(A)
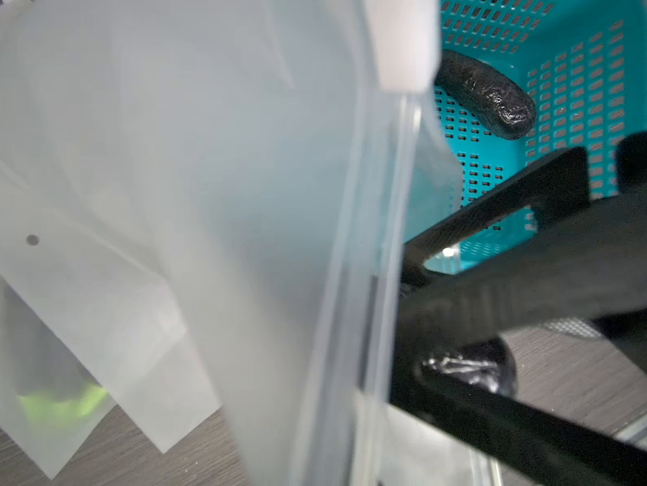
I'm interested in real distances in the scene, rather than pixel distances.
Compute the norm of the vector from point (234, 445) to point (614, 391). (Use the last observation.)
0.410 metres
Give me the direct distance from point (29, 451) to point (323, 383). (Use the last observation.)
0.320 metres
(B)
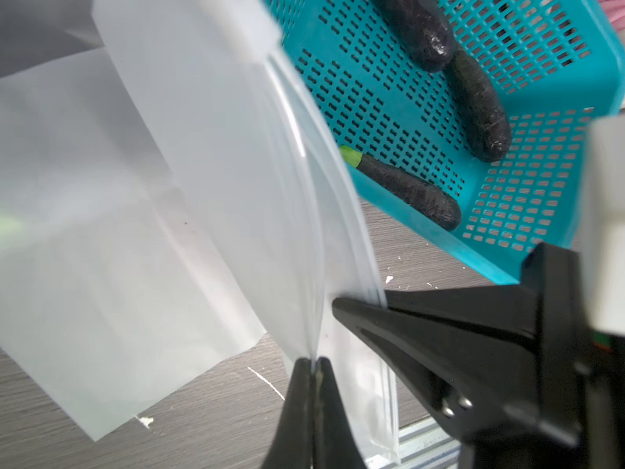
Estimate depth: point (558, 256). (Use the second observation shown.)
0.099 metres
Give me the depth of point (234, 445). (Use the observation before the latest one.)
0.263 metres
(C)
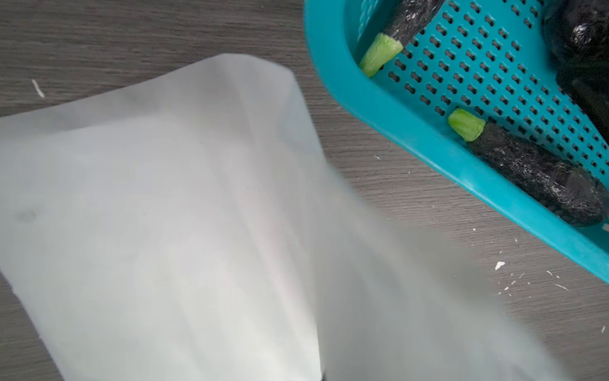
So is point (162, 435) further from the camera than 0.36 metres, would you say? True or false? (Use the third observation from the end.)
false
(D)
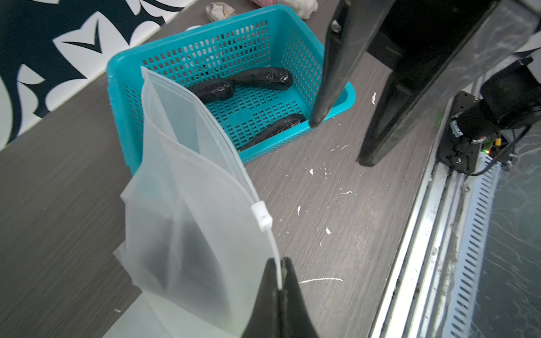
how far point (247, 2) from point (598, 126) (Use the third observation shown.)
0.249 metres
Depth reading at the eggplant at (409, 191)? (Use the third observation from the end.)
0.270 metres
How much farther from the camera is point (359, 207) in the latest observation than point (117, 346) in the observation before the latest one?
0.130 metres
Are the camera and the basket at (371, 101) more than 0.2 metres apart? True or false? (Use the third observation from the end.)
true
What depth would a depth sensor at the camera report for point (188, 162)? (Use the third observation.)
0.197 metres
